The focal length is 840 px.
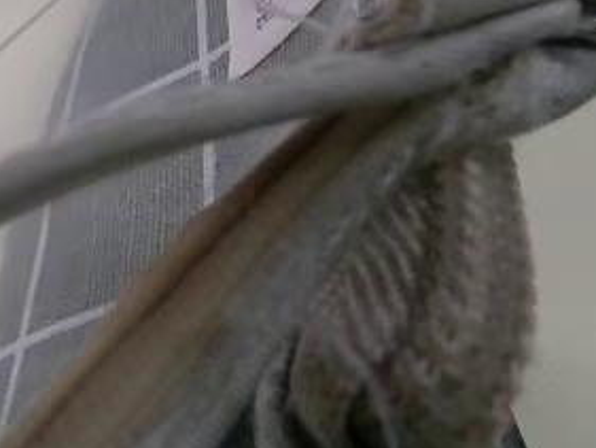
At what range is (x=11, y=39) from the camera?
0.768 ft

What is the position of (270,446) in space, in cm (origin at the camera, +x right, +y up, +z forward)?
(-0.2, -1.6, 6.1)

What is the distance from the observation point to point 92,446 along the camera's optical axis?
2.47 inches

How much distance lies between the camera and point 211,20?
0.12 m

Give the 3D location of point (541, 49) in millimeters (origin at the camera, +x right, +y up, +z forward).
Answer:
(16, 12, 59)

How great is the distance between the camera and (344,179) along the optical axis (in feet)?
0.20

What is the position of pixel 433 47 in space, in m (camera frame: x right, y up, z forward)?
(0.009, 0.012, 0.057)

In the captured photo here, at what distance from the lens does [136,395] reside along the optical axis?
0.06 meters

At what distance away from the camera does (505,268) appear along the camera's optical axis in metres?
0.06

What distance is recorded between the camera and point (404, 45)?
0.06 metres

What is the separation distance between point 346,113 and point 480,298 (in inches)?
0.60

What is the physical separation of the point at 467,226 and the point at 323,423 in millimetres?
17

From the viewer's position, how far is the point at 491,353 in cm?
5.8

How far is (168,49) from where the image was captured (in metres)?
0.13
